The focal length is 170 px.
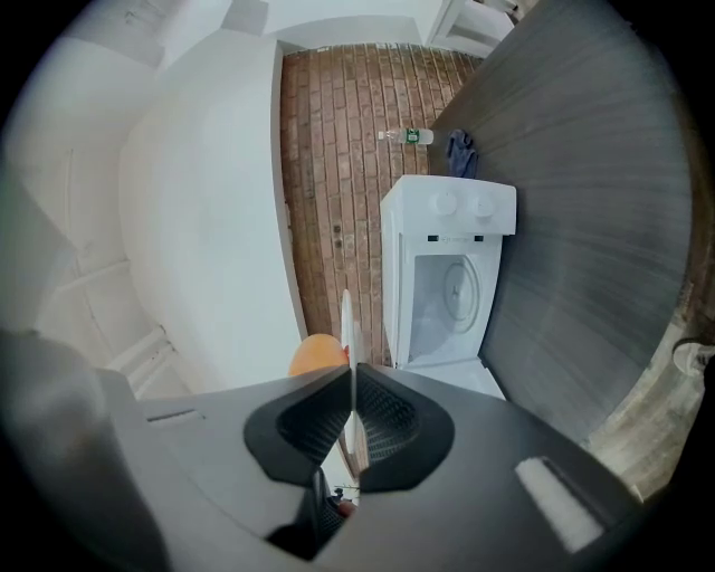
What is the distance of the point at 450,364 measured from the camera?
0.399m

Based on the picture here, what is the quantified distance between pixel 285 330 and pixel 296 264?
0.349 meters

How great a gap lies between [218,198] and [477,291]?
3.461 ft

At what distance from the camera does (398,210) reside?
11.24 inches

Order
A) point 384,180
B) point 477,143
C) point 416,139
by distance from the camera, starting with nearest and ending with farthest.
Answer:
point 477,143, point 416,139, point 384,180

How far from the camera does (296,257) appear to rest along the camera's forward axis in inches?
32.77

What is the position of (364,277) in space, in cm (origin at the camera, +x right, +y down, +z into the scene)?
(4.0, -2.6, 85.1)

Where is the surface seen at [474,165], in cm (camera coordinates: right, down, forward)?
(31.7, -31.6, 34.8)

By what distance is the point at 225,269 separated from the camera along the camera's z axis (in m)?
0.723

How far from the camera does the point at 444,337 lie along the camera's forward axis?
49.0 cm

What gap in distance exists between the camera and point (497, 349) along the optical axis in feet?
1.105

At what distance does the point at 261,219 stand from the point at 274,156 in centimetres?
27.5

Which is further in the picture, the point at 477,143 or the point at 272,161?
the point at 272,161

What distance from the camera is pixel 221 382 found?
3.483 ft

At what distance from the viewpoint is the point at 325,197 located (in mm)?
730

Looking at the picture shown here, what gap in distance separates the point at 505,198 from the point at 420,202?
6.98 inches

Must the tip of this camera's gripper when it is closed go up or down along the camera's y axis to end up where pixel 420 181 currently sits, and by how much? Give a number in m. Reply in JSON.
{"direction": "up", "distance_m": 0.216}

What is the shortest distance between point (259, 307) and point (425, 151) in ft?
3.596

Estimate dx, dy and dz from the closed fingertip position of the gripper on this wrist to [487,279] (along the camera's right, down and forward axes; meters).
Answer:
(0.311, -0.060, 0.230)

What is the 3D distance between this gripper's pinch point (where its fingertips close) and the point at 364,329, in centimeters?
87.9

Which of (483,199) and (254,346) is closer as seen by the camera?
(483,199)

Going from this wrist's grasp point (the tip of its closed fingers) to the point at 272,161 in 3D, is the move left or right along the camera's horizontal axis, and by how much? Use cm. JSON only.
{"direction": "left", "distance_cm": 33.9}

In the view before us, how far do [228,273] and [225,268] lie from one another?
0.029 meters

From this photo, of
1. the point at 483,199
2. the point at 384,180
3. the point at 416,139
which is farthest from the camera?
the point at 384,180

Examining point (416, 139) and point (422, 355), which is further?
point (416, 139)

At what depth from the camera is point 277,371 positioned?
3.095 feet

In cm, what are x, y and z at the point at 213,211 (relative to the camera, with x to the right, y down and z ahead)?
(-67.6, -33.7, 62.6)
